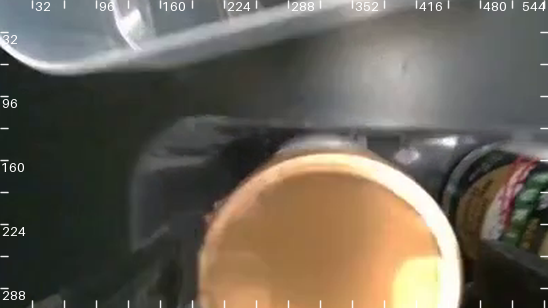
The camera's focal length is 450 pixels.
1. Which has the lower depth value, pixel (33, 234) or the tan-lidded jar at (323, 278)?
the tan-lidded jar at (323, 278)
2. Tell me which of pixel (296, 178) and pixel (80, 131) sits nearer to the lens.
pixel (296, 178)
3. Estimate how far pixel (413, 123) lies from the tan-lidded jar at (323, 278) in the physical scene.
~12.8 cm
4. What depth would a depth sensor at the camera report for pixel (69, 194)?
~21.8 cm
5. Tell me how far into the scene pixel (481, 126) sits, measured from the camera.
~20.0 cm
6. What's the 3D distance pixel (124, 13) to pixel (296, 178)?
~15.1 cm
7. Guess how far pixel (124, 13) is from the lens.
~20.6 cm
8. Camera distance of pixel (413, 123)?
~20.3 cm
